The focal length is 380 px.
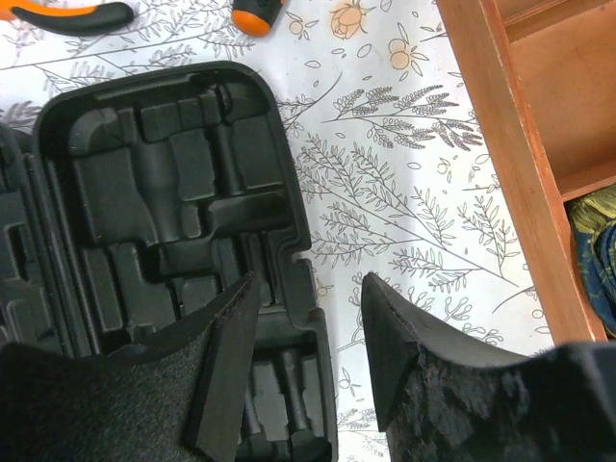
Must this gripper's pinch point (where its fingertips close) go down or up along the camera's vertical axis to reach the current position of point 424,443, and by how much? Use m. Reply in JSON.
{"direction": "down", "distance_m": 0.020}

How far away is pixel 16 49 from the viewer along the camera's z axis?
238mm

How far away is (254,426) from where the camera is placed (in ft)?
0.746

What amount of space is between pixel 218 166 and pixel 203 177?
1.1 centimetres

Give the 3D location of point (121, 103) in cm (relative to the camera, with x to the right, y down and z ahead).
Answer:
(-10.9, -7.6, 21.5)

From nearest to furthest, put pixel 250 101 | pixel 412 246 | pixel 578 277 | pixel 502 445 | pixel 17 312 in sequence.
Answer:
pixel 502 445, pixel 578 277, pixel 250 101, pixel 412 246, pixel 17 312

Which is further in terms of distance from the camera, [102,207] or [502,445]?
[102,207]

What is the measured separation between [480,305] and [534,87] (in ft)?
0.425

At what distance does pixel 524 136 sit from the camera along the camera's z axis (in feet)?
0.565

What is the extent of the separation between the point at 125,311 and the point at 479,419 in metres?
0.223

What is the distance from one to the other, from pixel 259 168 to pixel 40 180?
0.126 m

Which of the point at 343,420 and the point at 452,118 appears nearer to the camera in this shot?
the point at 452,118

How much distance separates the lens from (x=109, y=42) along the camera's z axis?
0.761 ft

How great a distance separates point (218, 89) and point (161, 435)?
0.192 meters

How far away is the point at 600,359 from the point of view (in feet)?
0.108

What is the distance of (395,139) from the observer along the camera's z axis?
0.223 m

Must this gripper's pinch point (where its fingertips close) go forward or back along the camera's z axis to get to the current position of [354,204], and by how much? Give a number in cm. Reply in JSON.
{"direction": "forward", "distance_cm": 8.1}

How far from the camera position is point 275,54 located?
0.223 metres

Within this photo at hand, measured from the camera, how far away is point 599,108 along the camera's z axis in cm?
20.6

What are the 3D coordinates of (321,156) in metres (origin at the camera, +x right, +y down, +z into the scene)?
(0.006, -0.048, 0.228)

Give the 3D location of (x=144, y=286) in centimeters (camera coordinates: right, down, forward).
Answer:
(-9.9, 3.0, 22.3)

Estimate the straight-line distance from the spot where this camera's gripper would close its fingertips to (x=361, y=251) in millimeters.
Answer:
90

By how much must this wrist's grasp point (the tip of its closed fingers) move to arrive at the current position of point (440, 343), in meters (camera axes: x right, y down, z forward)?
(0.028, 0.004, -0.070)

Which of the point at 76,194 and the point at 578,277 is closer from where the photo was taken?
the point at 578,277

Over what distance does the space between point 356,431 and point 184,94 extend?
237mm

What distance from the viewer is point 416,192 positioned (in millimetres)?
225

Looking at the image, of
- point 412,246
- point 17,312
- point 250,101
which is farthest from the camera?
point 17,312
